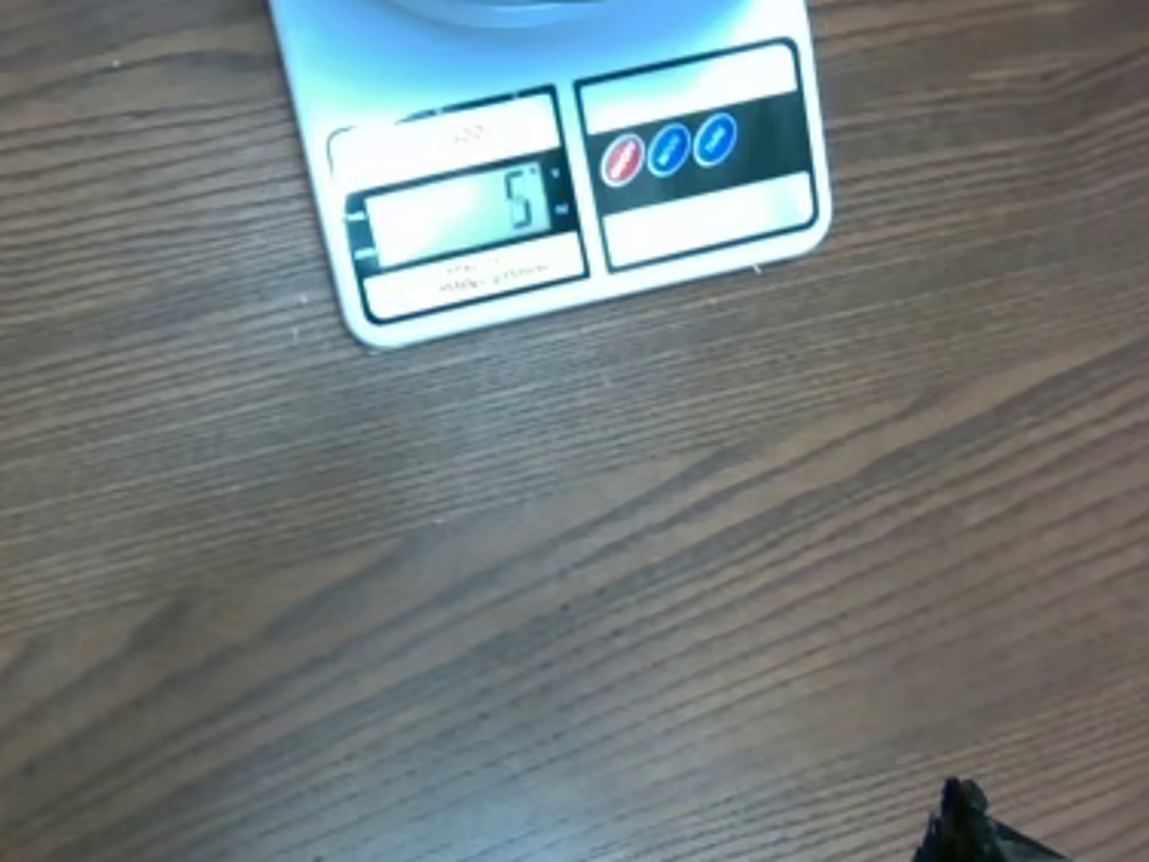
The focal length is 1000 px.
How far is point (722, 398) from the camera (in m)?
0.320
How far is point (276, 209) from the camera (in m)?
0.302
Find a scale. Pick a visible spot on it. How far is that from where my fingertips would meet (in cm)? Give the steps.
Where the fingertips would meet: at (449, 857), depth: about 9.5 cm
Scale: at (566, 157), depth: about 29.0 cm
Ahead = object depth - fingertip depth = 29.0 - 9.5 = 19.5 cm
Right of the fingertips: about 3.2 cm
Down from the fingertips: about -13.6 cm
Distance = sqrt(ahead^2 + right^2 + down^2) = sqrt(19.5^2 + 3.2^2 + (-13.6)^2) = 24.0 cm
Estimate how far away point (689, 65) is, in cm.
28.9
